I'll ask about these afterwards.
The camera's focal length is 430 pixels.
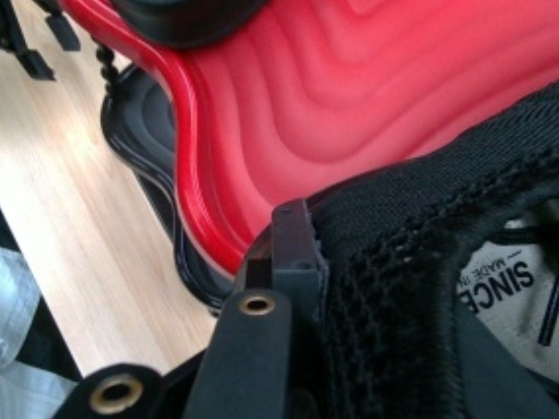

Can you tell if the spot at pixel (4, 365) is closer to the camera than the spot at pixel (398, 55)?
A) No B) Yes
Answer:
A
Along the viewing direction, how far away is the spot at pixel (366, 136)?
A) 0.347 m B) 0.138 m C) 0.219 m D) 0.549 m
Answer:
C
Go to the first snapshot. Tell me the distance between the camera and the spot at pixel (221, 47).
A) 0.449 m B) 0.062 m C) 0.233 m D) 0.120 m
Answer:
C
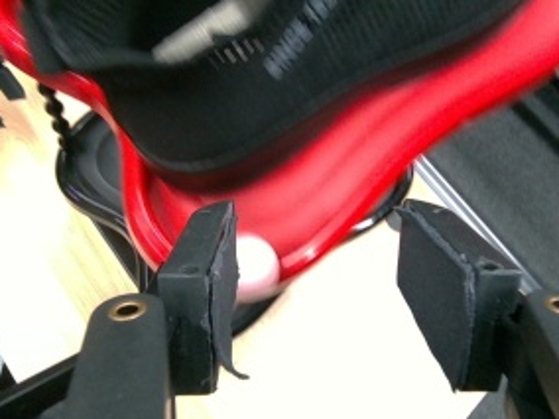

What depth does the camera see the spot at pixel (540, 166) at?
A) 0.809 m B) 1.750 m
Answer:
B
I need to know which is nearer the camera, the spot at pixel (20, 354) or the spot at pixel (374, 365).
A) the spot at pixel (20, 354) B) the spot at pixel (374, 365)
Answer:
A
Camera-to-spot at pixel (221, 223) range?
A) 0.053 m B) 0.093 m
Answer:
B
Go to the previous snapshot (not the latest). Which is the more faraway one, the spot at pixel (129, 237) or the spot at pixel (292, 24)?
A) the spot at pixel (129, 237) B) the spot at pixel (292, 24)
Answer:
A
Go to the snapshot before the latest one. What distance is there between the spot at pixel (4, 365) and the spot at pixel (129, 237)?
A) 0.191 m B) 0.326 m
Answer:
A
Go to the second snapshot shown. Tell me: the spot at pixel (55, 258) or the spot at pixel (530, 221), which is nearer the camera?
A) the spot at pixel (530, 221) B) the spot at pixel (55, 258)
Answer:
B
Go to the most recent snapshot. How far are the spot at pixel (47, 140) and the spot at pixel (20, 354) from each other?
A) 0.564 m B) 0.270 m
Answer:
B
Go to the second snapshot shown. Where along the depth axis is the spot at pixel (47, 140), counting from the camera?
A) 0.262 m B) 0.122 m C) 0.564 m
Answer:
C
